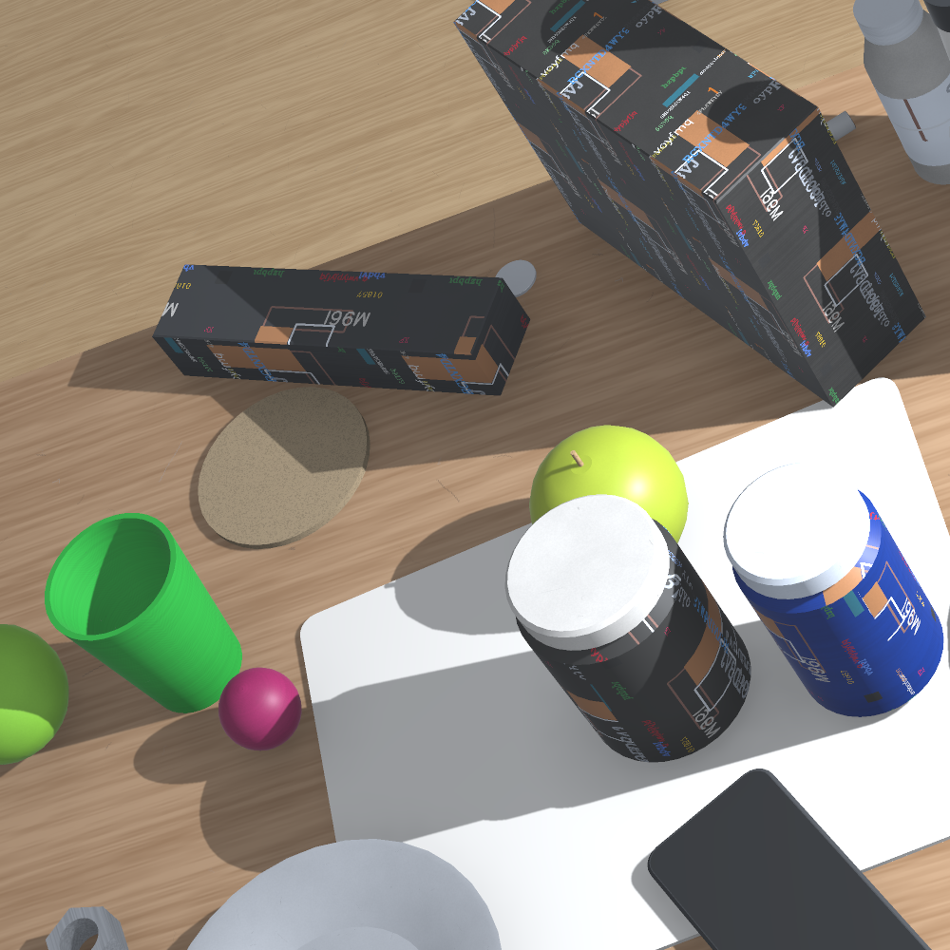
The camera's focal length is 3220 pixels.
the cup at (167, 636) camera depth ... 5 ft.
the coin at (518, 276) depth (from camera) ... 5 ft.
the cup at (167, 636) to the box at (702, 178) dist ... 1 ft.
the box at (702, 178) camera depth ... 5 ft.
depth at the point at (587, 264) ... 5 ft.
